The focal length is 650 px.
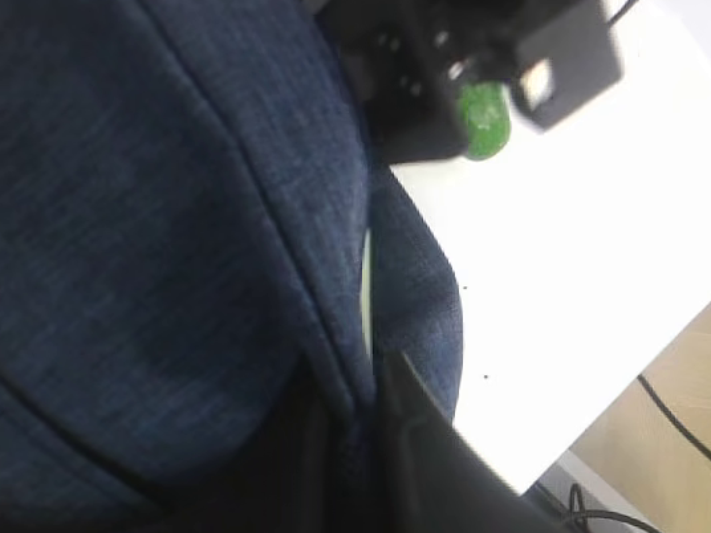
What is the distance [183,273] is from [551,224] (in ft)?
1.00

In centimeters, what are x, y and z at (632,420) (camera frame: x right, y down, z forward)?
(55.4, 30.8, 135.6)

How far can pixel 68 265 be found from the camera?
0.10 metres

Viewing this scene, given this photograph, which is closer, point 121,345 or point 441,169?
point 121,345

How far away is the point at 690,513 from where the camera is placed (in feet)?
4.63

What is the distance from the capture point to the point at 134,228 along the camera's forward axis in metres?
0.10

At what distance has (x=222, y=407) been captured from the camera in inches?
4.29

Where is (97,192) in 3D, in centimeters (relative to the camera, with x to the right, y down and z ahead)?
(-4.1, -1.2, 10.3)

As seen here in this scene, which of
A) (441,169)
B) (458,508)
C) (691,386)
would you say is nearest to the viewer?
(458,508)

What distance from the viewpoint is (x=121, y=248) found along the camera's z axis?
0.345 feet

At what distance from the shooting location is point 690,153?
407 mm

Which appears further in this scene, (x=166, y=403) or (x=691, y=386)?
(x=691, y=386)

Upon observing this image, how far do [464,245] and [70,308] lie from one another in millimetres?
275

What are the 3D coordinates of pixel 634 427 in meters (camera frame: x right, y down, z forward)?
(0.560, 0.322, 1.358)

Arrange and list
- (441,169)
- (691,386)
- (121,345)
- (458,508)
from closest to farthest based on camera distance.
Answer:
(458,508), (121,345), (441,169), (691,386)

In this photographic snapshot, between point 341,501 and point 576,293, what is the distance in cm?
31.7

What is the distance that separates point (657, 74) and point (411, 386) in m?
0.37

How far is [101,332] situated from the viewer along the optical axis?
0.351 feet

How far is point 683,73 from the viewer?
0.41m

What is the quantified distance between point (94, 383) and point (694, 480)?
1.56m

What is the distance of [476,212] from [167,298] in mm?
275

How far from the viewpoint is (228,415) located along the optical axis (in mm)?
109

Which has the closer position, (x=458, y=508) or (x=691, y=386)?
(x=458, y=508)
